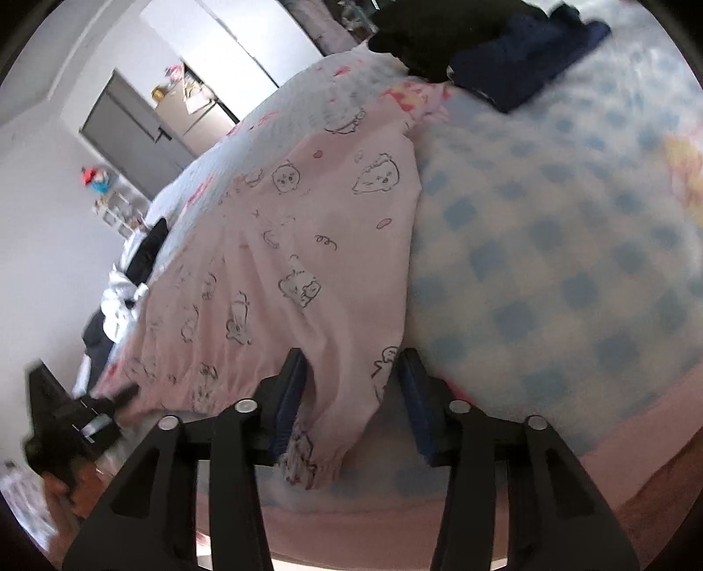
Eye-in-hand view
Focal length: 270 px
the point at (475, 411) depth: 0.068 m
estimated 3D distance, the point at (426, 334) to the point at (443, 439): 0.046 m
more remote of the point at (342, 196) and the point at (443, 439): the point at (342, 196)
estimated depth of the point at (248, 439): 0.065 m
